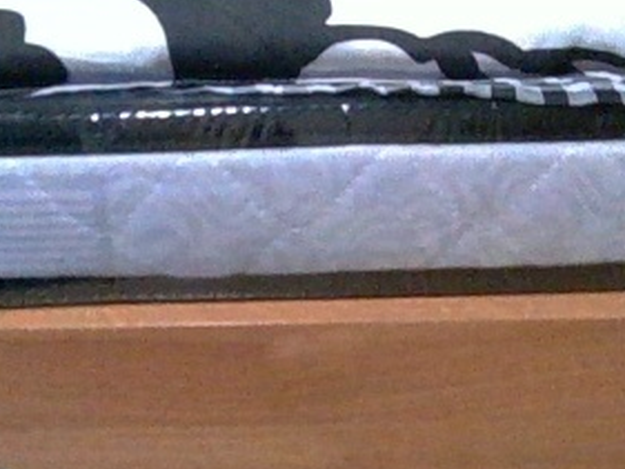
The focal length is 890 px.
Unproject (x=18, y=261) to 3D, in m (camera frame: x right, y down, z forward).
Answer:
(-0.112, 0.010, 0.336)

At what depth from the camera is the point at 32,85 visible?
1.099 ft

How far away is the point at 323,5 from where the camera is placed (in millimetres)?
363

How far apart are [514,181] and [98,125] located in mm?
156

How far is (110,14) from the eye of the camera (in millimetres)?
345

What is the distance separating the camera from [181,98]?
1.074 ft

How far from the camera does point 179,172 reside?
328 millimetres

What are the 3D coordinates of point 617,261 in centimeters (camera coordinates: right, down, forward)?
(12.3, 1.1, 35.8)

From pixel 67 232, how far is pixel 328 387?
0.116 metres

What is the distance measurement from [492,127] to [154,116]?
0.413ft

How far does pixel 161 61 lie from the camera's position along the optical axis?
1.110 ft

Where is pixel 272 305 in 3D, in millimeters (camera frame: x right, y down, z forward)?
(-16, 28, 343)

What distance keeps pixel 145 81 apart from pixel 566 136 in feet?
0.529

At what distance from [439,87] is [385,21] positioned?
3.7 cm

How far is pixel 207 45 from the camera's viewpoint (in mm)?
340

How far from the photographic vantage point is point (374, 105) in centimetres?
33.3

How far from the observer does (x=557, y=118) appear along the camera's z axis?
1.114 feet

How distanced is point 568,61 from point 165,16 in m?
0.159
